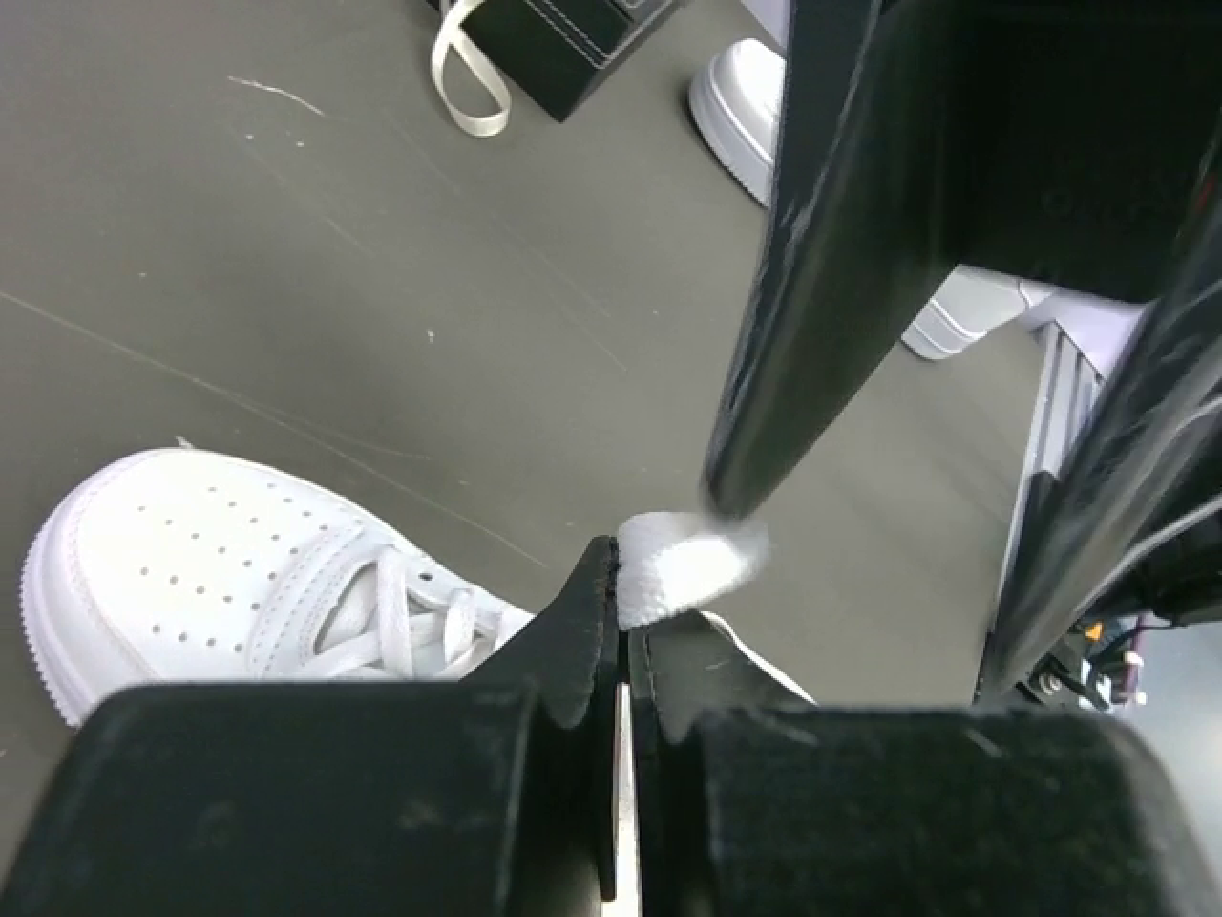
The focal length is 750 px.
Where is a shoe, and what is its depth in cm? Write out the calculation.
Position in the image: (736, 94)
Endpoints: (726, 167), (742, 40)
Size in the image = sqrt((742 - 726)**2 + (167 - 40)**2) = 128 px
Real size ~ 8.1 cm
Depth = focal length * real size / size in the image = 750 * 8.1 / 128 = 47.5 cm
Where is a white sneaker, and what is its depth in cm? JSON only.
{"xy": [193, 564], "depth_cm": 20.4}
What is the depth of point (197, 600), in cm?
20.2
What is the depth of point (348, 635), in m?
0.206
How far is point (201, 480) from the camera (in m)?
0.216
